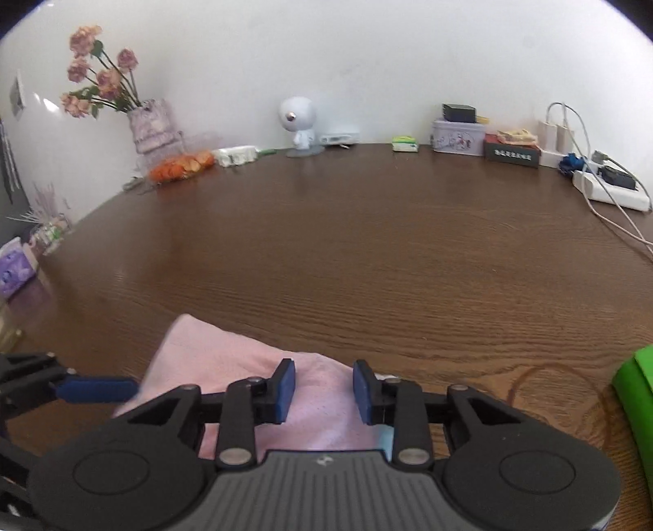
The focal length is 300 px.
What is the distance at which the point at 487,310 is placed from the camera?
0.195 meters

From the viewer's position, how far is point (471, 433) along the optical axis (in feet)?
0.197

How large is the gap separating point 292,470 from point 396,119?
678 mm

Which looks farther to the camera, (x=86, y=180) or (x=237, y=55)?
(x=86, y=180)

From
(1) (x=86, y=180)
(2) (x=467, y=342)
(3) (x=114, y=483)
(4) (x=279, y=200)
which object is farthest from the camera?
(1) (x=86, y=180)

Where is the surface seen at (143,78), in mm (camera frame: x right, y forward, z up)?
(-596, 657, 706)

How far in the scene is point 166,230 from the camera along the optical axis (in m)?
0.405

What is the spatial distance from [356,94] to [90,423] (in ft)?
2.320

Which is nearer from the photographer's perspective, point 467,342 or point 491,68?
point 467,342

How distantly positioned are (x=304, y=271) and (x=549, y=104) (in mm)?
615

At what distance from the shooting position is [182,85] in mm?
653

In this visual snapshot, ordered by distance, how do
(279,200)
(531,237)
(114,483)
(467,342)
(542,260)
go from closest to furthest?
(114,483)
(467,342)
(542,260)
(531,237)
(279,200)

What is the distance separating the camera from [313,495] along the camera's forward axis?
0.043 m

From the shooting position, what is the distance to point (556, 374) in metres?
0.143

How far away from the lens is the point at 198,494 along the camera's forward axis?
0.134ft

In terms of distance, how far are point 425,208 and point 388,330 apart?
0.193 meters

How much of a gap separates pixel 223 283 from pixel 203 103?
28.30 inches

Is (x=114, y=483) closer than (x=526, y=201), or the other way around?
(x=114, y=483)

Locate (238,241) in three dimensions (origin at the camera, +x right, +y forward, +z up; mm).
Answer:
(-98, 326, 61)

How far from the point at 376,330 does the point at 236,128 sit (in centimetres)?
74.6

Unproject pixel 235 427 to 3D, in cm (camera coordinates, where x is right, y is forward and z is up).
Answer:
(-2.2, 6.7, -3.2)

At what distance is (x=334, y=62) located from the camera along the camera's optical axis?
0.518 m

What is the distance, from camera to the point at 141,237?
0.410 m
